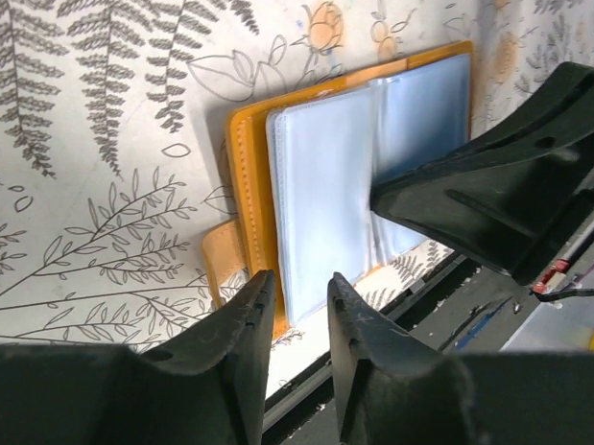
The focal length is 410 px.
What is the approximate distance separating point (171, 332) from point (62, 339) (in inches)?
1.43

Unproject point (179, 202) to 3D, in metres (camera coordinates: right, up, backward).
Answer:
(-0.040, 0.007, -0.142)

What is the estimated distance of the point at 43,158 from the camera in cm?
11.3

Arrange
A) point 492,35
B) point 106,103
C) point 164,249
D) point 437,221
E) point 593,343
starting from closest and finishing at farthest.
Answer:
point 106,103 → point 164,249 → point 437,221 → point 492,35 → point 593,343

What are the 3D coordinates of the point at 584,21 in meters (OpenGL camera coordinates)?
(0.225, 0.157, -0.316)

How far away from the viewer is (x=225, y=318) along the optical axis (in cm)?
9.6

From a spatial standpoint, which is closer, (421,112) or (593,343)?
(421,112)

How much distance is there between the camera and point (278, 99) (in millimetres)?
151

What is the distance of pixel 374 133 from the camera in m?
0.18

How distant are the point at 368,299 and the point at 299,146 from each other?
0.361 ft

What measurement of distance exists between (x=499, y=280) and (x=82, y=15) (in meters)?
0.34

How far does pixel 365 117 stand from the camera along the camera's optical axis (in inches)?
6.92

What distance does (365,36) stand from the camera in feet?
0.57

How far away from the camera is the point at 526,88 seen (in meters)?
0.28

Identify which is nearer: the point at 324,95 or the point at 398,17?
the point at 324,95

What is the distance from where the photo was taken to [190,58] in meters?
0.13

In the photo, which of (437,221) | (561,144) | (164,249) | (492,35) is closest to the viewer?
(164,249)

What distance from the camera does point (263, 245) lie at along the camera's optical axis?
0.536ft

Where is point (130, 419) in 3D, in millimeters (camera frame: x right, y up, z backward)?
(-15, -18, -37)

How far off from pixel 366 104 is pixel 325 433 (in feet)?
0.61

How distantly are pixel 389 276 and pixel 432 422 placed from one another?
0.665 ft

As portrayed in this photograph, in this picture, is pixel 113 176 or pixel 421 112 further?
pixel 421 112

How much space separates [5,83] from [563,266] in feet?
0.73
